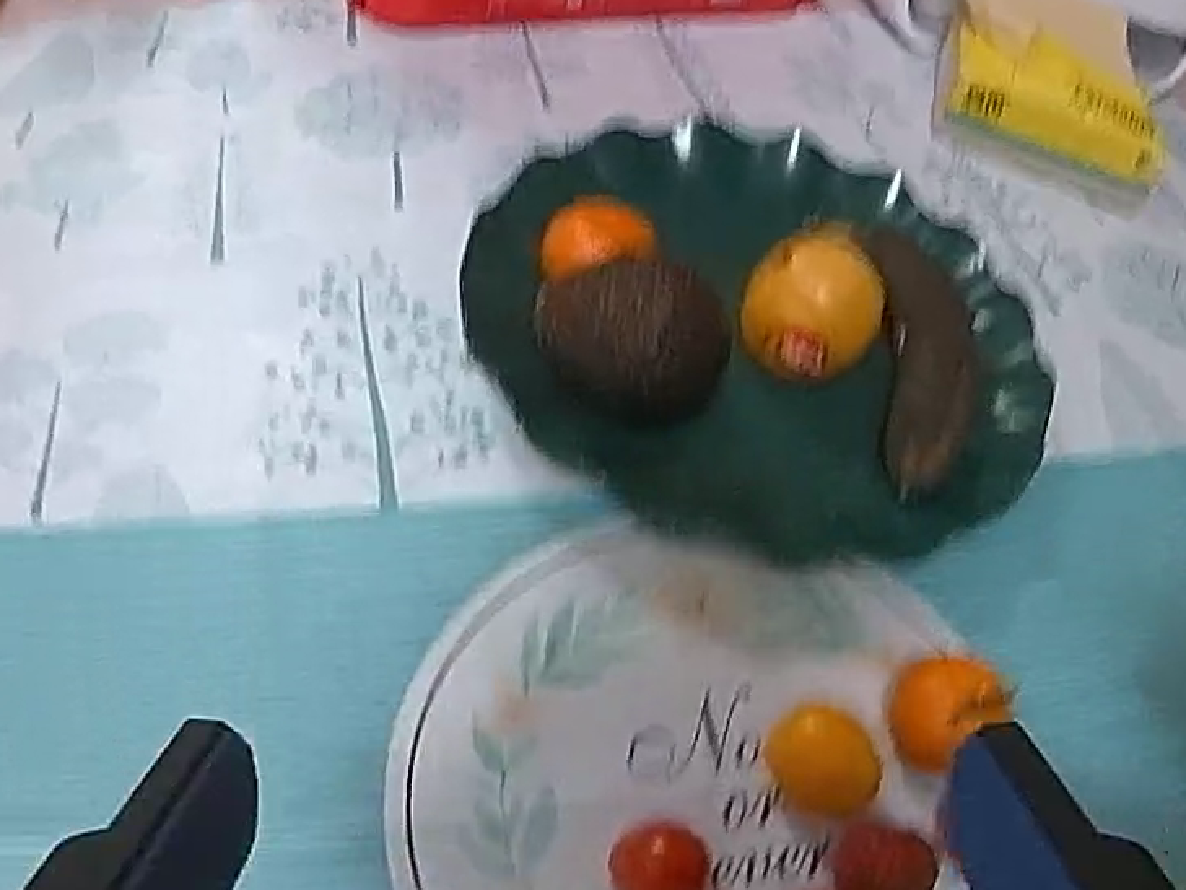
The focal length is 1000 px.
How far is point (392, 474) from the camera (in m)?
0.345
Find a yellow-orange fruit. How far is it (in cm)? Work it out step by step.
Position in the image: (811, 305)
Edges: (757, 364), (867, 254)
Size in the image = √((867 − 757)² + (364 − 254)²) = 156 px
Actual size ≈ 6.0 cm
Distance from the camera = focal length × actual size ÷ size in the image = 1000 × 6.0 ÷ 156 = 38.5 cm
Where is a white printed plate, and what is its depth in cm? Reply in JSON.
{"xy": [497, 767], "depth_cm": 28.5}
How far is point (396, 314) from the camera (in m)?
0.391
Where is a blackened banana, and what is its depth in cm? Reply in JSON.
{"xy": [928, 363], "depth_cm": 36.7}
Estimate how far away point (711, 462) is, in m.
0.359
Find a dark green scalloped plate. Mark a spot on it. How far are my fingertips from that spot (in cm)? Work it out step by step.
Where the fingertips would meet: pixel (587, 730), depth ≈ 13.1 cm
Dark green scalloped plate: pixel (999, 435), depth ≈ 37.0 cm
Ahead = object depth − fingertip depth = 37.0 − 13.1 = 23.9 cm
Right of the fingertips ≈ 16.1 cm
Down from the fingertips ≈ -4.8 cm
Total distance = √(ahead² + right² + down²) = √(23.9² + 16.1² + (-4.8)²) = 29.2 cm
